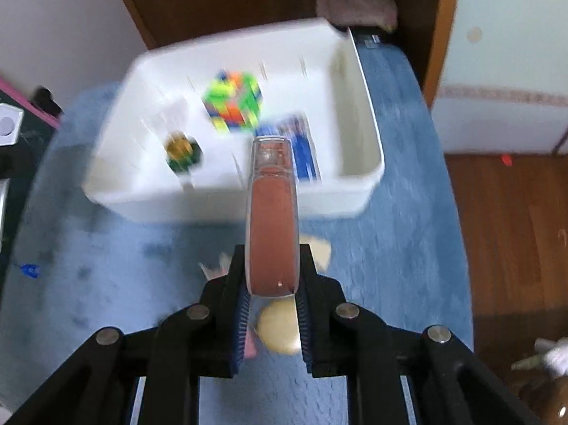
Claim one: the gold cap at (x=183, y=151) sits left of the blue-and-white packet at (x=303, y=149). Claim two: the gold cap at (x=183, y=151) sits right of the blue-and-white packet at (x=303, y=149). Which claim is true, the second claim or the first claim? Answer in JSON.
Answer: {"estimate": "the first claim"}
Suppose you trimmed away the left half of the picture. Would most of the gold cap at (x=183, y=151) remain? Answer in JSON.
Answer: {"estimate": "no"}
